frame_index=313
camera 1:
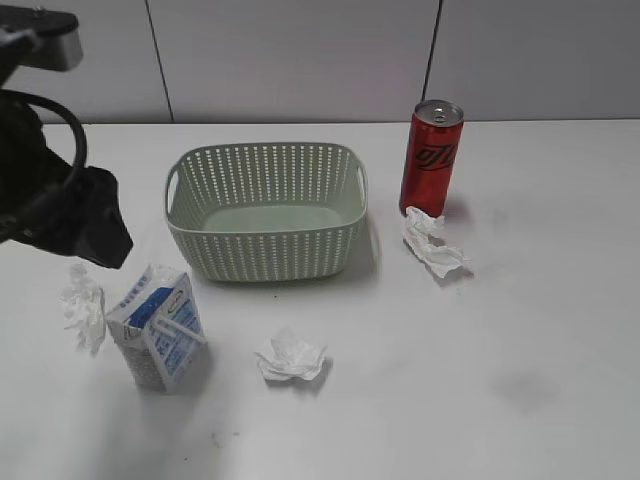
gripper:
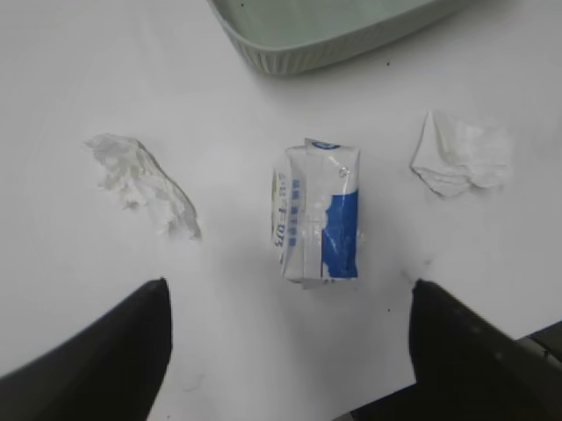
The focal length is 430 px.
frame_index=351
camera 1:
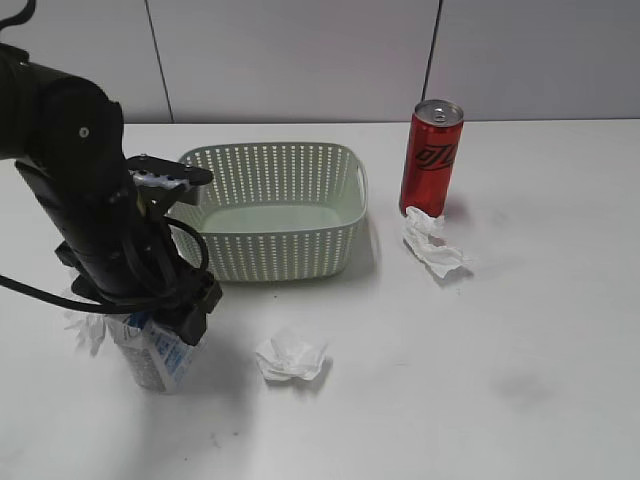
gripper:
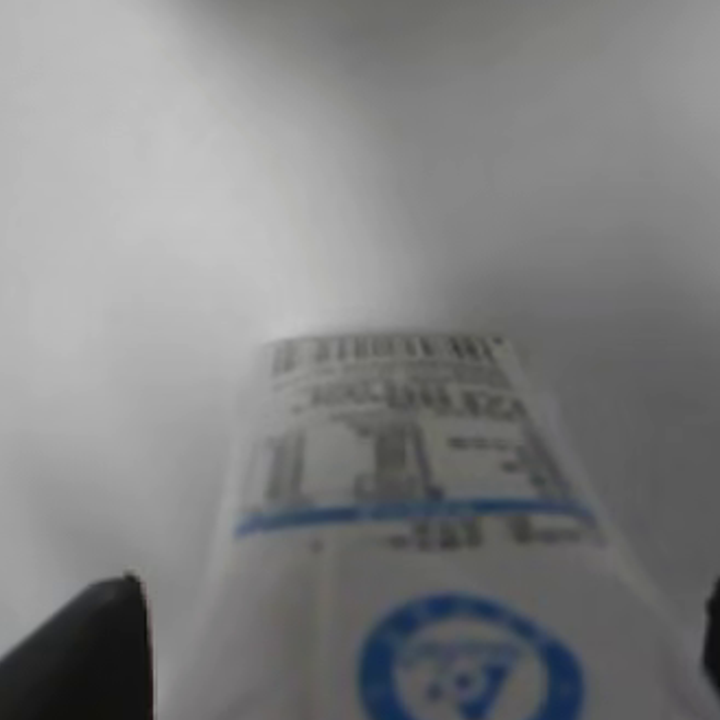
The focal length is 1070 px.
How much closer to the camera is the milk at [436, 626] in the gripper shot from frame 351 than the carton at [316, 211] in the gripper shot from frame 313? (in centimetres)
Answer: 13 cm
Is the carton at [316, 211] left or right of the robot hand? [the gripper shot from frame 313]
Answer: Right
